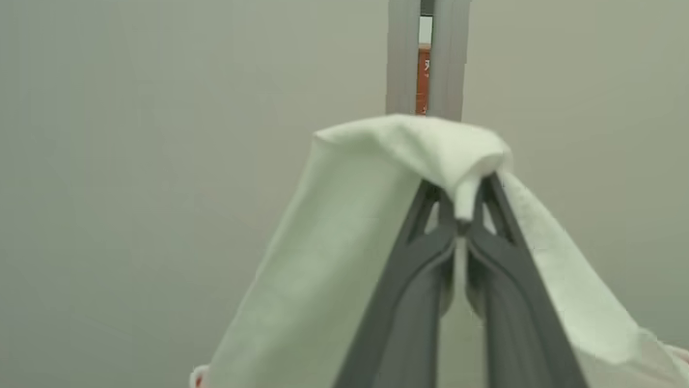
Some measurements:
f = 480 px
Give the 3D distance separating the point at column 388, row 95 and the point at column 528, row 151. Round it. 17 centimetres
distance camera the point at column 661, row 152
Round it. 52 centimetres
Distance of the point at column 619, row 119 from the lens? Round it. 50 centimetres
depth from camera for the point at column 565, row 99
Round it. 48 centimetres
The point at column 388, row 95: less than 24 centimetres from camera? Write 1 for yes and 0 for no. 0
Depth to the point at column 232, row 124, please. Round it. 47 centimetres
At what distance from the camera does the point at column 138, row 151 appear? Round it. 48 centimetres
